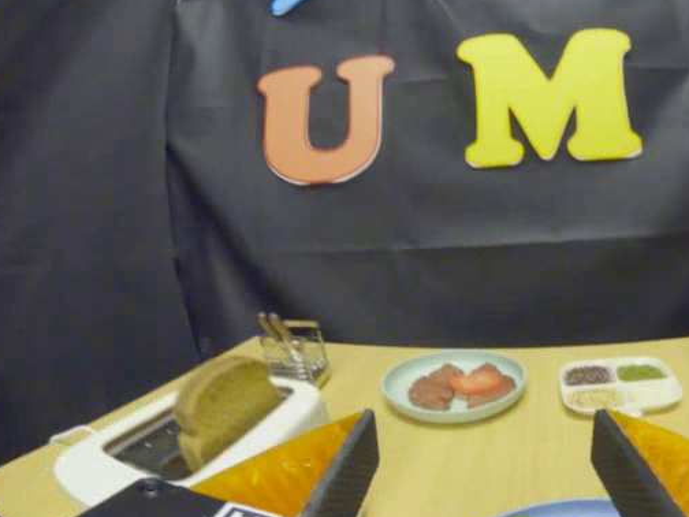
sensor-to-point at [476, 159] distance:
82.7 cm
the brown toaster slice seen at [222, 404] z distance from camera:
25.5 cm
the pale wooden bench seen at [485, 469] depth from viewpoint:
40.7 cm
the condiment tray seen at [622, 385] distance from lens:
48.9 cm
